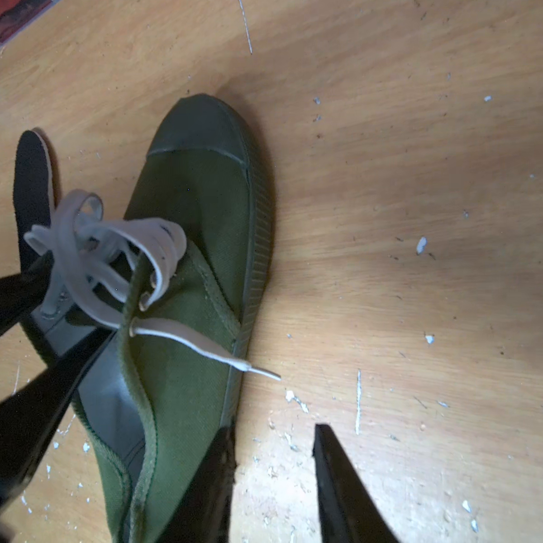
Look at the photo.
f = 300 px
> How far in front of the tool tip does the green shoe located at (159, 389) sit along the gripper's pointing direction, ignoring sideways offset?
Around 2.3 inches.
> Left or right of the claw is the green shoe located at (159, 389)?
Left.
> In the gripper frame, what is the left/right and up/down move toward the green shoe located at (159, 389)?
Left: 2.3 inches, down: 1.7 inches.
